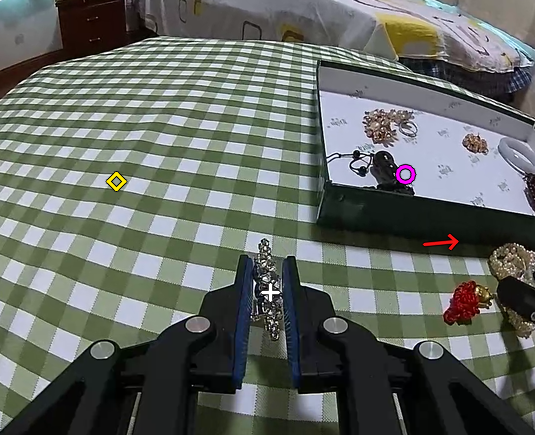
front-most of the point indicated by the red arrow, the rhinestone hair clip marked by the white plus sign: The rhinestone hair clip marked by the white plus sign.
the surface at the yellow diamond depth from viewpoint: 197 millimetres.
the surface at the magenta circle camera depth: 229 millimetres.
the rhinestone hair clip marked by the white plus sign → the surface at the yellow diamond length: 145 millimetres.
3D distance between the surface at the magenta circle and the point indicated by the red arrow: 71 millimetres.
